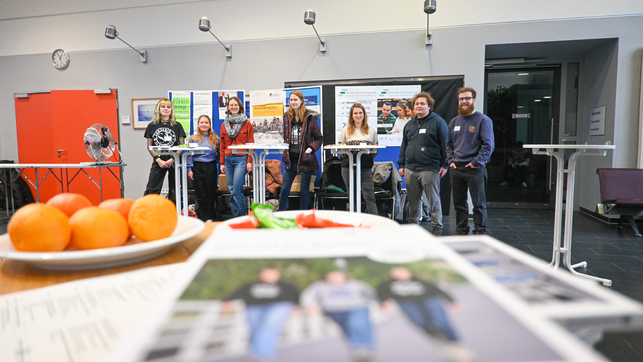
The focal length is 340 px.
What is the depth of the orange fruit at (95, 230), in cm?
53.4
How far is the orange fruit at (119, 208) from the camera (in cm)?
62.4
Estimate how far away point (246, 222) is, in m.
0.569
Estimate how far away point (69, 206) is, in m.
0.604
